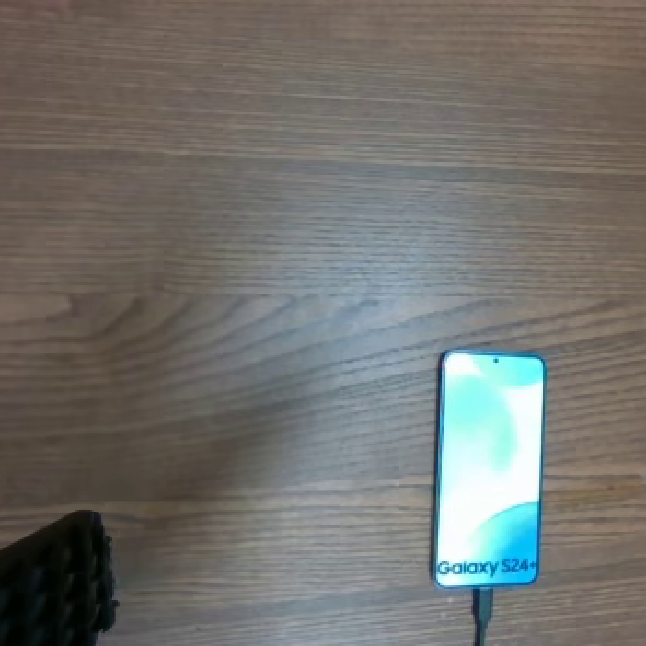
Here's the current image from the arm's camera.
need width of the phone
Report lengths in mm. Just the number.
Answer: 73
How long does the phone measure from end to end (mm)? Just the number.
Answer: 157
